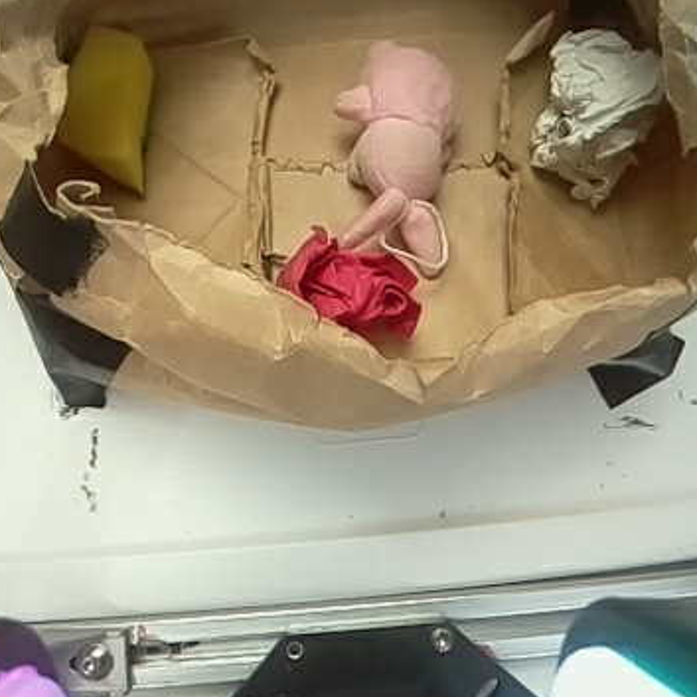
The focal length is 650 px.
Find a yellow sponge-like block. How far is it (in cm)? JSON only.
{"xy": [109, 81], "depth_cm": 26.2}
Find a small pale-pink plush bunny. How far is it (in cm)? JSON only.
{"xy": [399, 135], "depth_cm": 24.9}
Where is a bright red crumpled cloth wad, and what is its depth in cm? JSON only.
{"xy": [360, 283], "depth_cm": 23.7}
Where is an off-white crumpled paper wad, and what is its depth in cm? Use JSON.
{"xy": [597, 103], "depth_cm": 23.8}
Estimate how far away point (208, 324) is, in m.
0.16
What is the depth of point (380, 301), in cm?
23.9
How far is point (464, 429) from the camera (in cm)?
27.3
